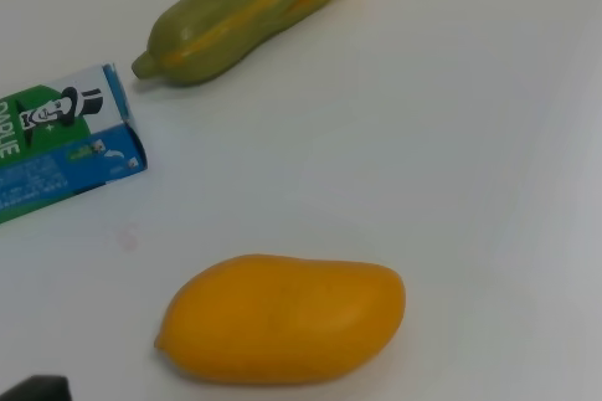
Q: Give the true size of the mango at x=258, y=318 along its longest axis. Measure in inches. Tell me briefly.
A: Around 4.5 in, longest side.
Q: In this picture, how far from the camera is the mango at x=258, y=318 (inches)? Tell me briefly.
A: The camera is 13.8 in from the mango at x=258, y=318.
Q: How wide do my fingers need to spread to hold the mango at x=258, y=318 (inches)? Tell me briefly.
A: roughly 2.5 in
Q: the depth at the box at x=60, y=139 (inches)? Tell me briefly.
A: I'd say 17.4 in.
